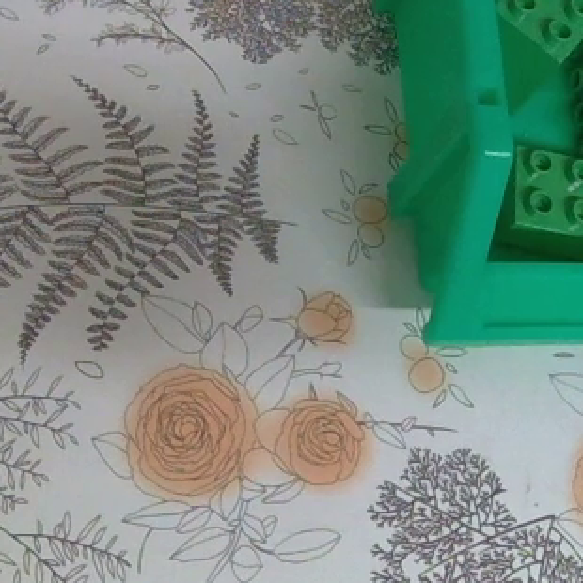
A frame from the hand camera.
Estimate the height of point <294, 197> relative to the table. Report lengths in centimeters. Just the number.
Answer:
0.0
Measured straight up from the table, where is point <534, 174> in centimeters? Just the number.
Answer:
2.3
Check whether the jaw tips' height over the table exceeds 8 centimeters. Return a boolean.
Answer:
true
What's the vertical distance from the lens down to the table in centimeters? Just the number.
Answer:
23.5
